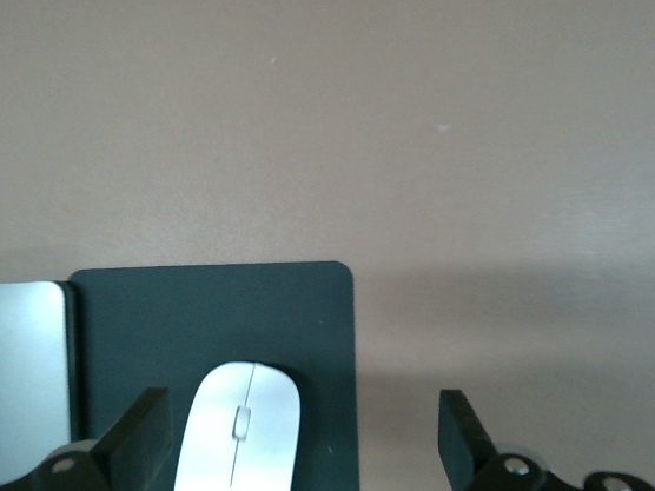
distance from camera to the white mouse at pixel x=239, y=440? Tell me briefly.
The white mouse at pixel x=239, y=440 sits 23.1cm from the camera.
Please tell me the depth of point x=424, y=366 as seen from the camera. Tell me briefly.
The estimated depth of point x=424, y=366 from the camera is 24.2cm.
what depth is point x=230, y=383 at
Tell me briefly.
From the lens, point x=230, y=383 is about 23.8cm away.
